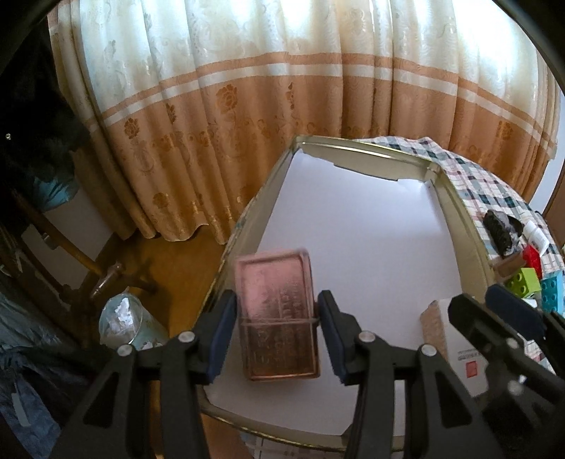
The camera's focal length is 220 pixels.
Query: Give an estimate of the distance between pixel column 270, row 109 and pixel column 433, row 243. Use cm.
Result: approx. 52.9 centimetres
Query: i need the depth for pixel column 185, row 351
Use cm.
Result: approx. 6.8 centimetres
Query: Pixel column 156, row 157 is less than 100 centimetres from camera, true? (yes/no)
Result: yes
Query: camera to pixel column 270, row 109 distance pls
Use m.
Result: approx. 0.515 metres
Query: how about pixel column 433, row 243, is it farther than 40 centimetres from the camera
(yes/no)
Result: no
